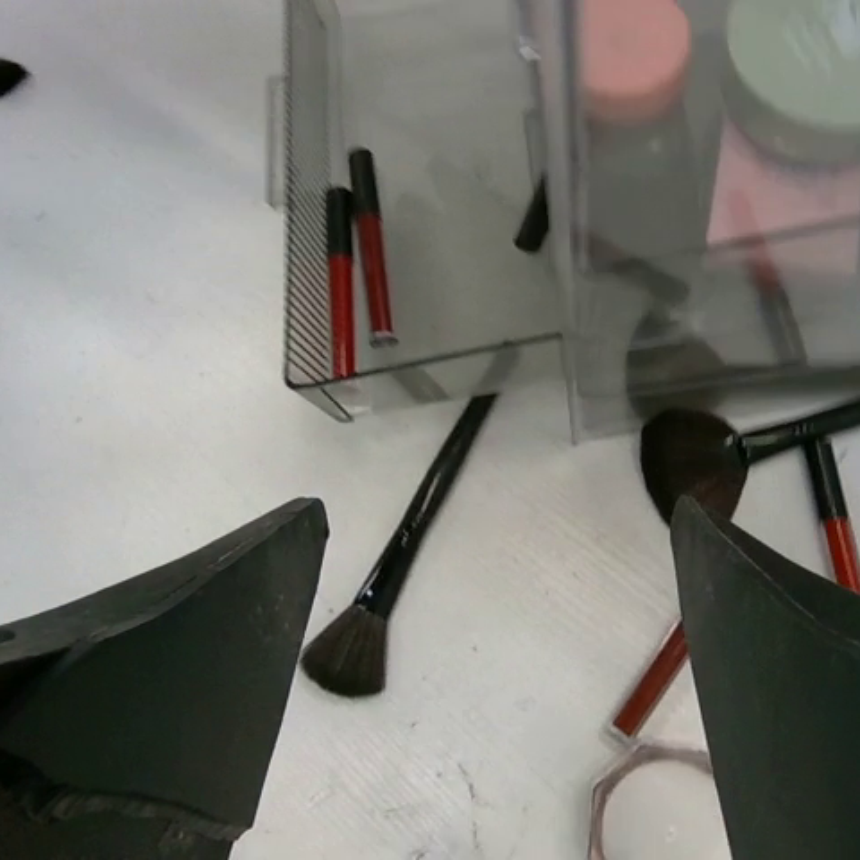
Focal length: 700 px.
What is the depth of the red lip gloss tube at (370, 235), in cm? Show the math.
Actual size: about 9.6 cm
Edge pixels: (359, 149), (384, 344)
Apparent size = sqrt((384 - 359)^2 + (344 - 149)^2) = 197 px
Depth = focal length * actual size / apparent size = 700 * 9.6 / 197 = 34.1 cm
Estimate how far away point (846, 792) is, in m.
0.07
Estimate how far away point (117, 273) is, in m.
0.41
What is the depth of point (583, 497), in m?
0.35
